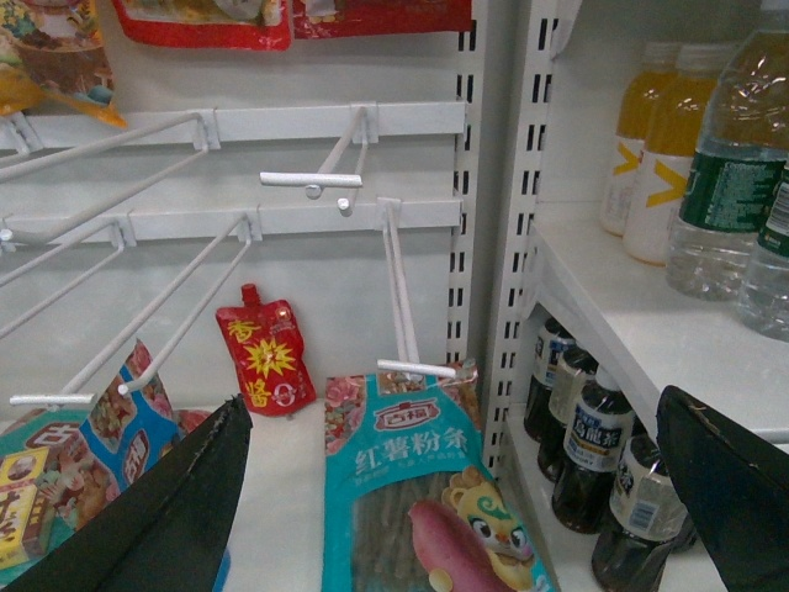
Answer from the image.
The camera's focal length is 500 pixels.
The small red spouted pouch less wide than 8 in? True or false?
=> true
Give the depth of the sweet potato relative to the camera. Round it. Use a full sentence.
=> The range from the camera to the sweet potato is 18 in.
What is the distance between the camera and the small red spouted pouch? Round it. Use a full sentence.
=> In camera coordinates, the small red spouted pouch has a depth of 24 in.
